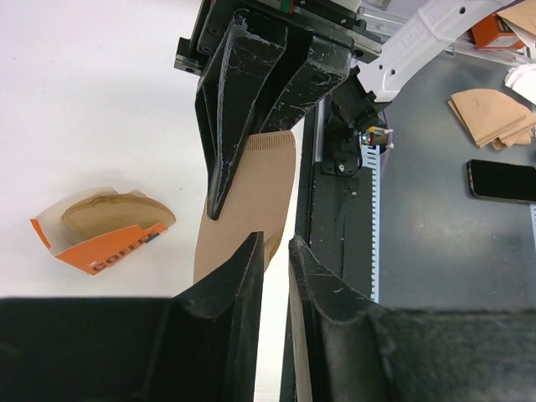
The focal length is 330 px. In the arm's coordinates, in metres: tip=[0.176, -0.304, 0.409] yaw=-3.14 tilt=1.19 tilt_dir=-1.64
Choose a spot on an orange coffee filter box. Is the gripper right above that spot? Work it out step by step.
Orange coffee filter box: at (95, 226)
Going straight down, the gripper lands at: (273, 244)
Gap right in the image ≈ -0.188 m
Gap up in the image ≈ 0.072 m
Image right, in the arm's axes = (cos(yaw), sin(yaw)) = (cos(-3.14), sin(-3.14)) = (-1.000, -0.002)
Image up, in the arm's axes = (-sin(yaw), cos(yaw)) = (0.002, -1.000)
Move = gap right · image right + gap up · image up = -0.188 · (-1.000, -0.002) + 0.072 · (0.002, -1.000) = (0.188, -0.072) m
Goal = tip + move = (0.176, -0.304) + (0.188, -0.072) = (0.364, -0.376) m
Length of the move = √(0.188² + (-0.072)²) = 0.201 m
Lined up (within 0.02 m)? 0.201 ≥ 0.02, so no
